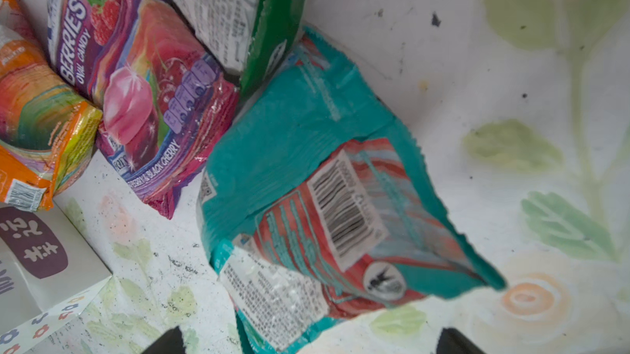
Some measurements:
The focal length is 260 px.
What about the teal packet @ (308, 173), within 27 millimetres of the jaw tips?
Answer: no
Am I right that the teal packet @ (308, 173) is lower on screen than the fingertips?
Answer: no
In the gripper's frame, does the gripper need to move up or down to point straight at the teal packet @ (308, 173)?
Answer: up
